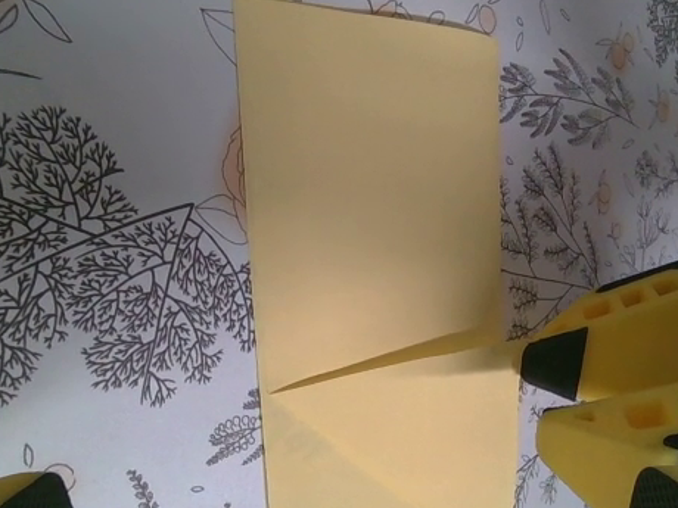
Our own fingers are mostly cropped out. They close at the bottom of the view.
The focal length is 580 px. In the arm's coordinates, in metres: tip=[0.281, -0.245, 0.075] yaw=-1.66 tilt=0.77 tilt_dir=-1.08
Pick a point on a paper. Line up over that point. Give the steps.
Paper: pixel (389, 382)
Going straight down, the gripper lands at: (193, 416)
Offset right in the picture: about 0.064 m
Offset up in the picture: about -0.001 m
Picture right, in the arm's axes = (cos(yaw), sin(yaw)) = (cos(-1.66), sin(-1.66)) = (-0.089, -0.996)
Picture up, in the arm's axes = (-sin(yaw), cos(yaw)) = (0.996, -0.089)
Move = offset right * picture right + offset up * picture up = 0.064 * (-0.089, -0.996) + (-0.001) * (0.996, -0.089) = (-0.007, -0.064) m
New position = tip + move = (0.281, -0.245) + (-0.007, -0.064) = (0.274, -0.309) m
Distance to move = sqrt((-0.007)^2 + (-0.064)^2) = 0.064 m
Already lined up (within 0.02 m)? 0.064 >= 0.02, so no
